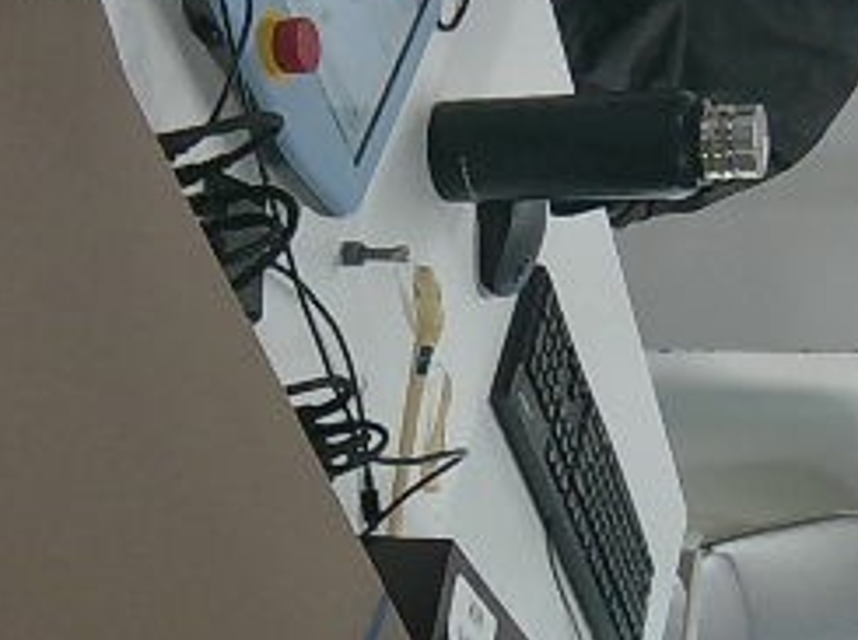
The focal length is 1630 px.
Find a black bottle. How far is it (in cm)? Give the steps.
Location: (604, 145)
Endpoints: (428, 152), (764, 140)
Size in pixels = √((764 - 428)² + (152 - 140)²) = 336 px
Actual size ≈ 22.9 cm
Depth = focal length · actual size / size in pixels = 1630 · 22.9 / 336 = 111.1 cm
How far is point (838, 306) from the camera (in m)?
2.45
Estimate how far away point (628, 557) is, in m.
1.55
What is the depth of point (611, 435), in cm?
153.3
